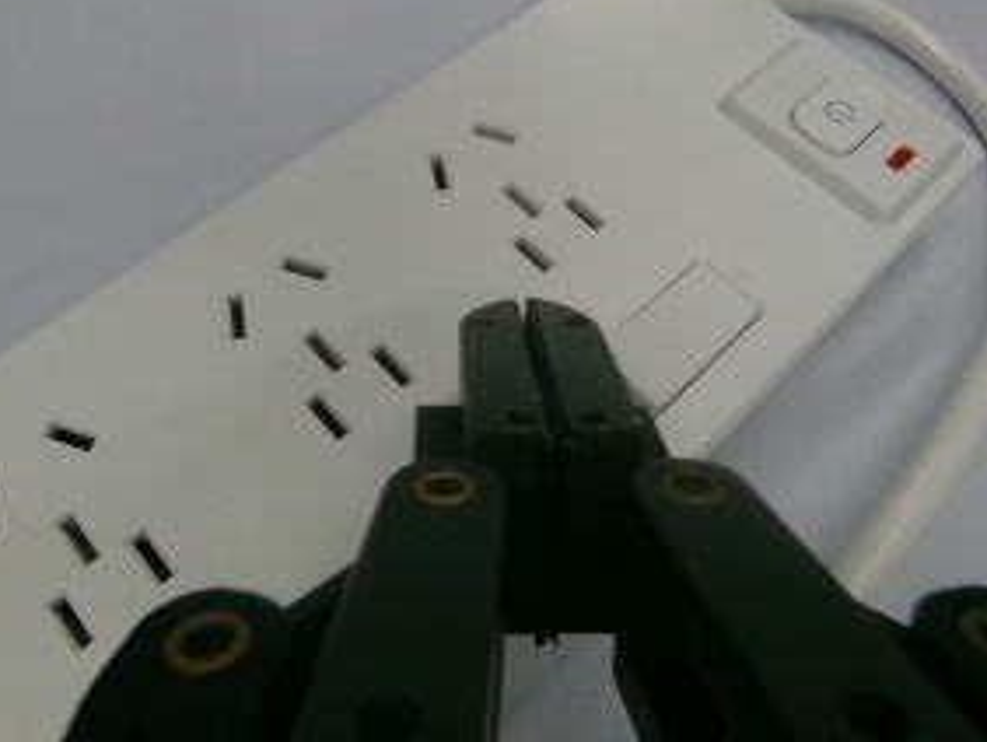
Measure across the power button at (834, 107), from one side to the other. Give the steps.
True size: about 1.3 cm
Opposite edges: (817, 90), (864, 137)
Size in pixels = sqrt((864 - 817)^2 + (137 - 90)^2) = 66 px
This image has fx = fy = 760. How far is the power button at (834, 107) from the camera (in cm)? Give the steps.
Depth = focal length * true size / size in pixels = 760 * 1.3 / 66 = 15.0 cm
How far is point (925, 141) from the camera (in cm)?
14.1
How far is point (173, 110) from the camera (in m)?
0.176
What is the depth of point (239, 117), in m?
0.175
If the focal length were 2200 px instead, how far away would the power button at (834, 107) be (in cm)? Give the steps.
Depth = focal length * true size / size in pixels = 2200 * 1.3 / 66 = 43.3 cm
